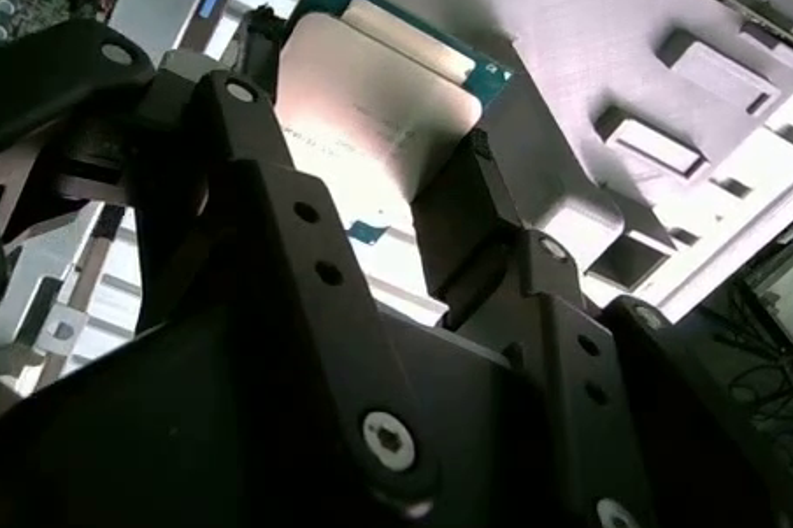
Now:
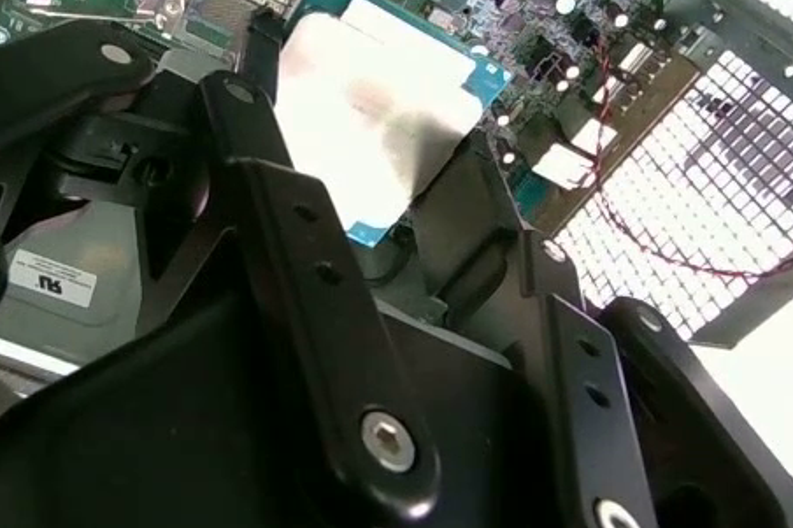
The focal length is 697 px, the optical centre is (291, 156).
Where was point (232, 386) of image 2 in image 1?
on the gripper
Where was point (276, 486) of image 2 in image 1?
on the gripper
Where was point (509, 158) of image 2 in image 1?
hidden
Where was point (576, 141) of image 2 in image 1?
hidden
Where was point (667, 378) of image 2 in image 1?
on the gripper
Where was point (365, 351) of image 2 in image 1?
on the gripper
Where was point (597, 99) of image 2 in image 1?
hidden
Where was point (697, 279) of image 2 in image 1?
hidden
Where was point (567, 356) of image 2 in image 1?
on the gripper
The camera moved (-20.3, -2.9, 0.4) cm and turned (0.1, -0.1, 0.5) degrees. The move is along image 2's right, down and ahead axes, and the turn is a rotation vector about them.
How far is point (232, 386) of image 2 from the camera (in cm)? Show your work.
In image 1: it moves with the camera, so can't triangulate
Depth ≈ 7.1 cm
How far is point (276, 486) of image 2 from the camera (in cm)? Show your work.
In image 1: it moves with the camera, so can't triangulate
Depth ≈ 6.3 cm
